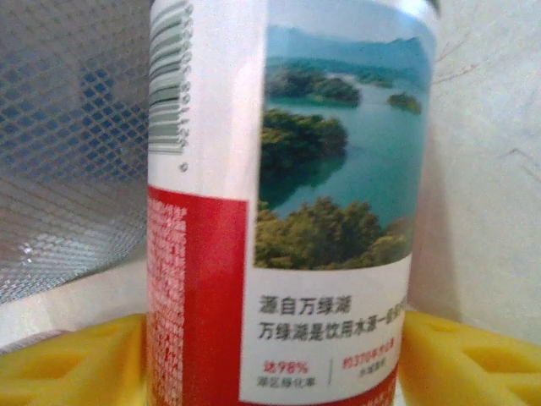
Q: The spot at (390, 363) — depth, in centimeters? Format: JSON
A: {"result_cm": 7.4}
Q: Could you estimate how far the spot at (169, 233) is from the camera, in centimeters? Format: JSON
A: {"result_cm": 6.6}
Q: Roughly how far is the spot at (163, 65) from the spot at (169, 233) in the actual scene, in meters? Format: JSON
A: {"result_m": 0.033}
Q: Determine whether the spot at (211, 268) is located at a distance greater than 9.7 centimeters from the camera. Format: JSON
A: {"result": false}
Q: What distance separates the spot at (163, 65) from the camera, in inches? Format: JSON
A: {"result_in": 2.5}
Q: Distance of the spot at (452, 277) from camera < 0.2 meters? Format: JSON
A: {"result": true}
